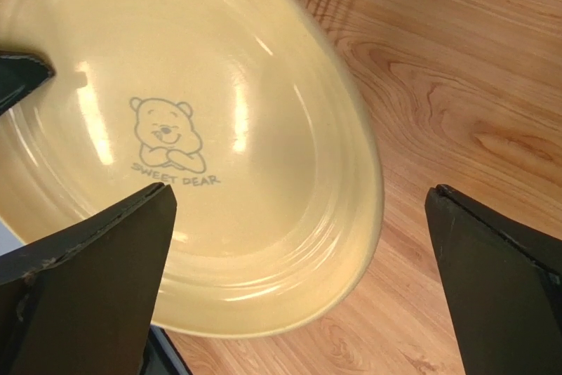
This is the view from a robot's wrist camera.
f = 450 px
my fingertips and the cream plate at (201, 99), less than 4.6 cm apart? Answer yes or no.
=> no
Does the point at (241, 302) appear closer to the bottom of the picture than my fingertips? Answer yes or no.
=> yes
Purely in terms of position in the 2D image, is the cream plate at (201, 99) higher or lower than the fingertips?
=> higher
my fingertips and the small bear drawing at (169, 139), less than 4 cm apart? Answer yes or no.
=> no
